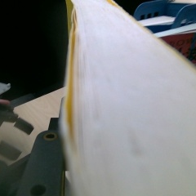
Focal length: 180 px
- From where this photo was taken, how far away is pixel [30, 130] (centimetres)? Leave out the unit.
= 36.5
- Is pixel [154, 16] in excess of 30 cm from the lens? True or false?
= True.
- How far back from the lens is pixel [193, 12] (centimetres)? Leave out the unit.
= 31.3
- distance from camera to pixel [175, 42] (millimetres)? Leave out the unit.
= 280
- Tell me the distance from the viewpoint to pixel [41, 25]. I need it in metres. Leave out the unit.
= 0.888
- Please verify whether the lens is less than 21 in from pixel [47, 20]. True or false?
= False.
